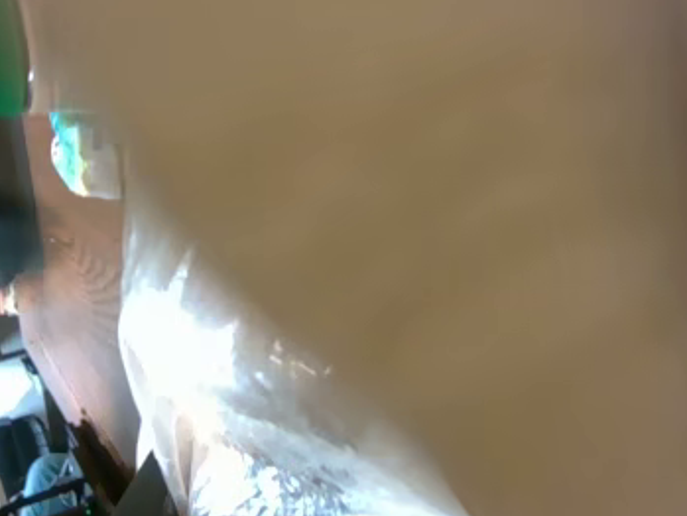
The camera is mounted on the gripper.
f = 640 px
<question>How far from the camera would you say the surface at column 524, row 207 is (inches)? No need to be exact.</question>
<answer>roughly 6in</answer>
<question>is the camera less than 10in away from the surface at column 615, row 65
Return a boolean.</question>
<answer>true</answer>
<question>Which is farther out, the surface at column 524, row 286 or the surface at column 628, row 10?</question>
<answer>the surface at column 524, row 286</answer>
<question>What's the depth to the surface at column 329, row 107 (inches)? No need to be exact.</question>
<answer>roughly 8in</answer>
<question>Give me the range from the camera to the surface at column 504, row 64. I need it in inches. No need to be exact.</question>
<answer>roughly 6in</answer>
<question>Can you tell how far the surface at column 508, row 26 is from the camera (inches)? No need to be exact.</question>
<answer>roughly 6in</answer>
<question>Give me the direct distance from the surface at column 524, row 207 to the surface at column 628, row 10. I need it in inches. No need to be exact.</question>
<answer>roughly 2in</answer>
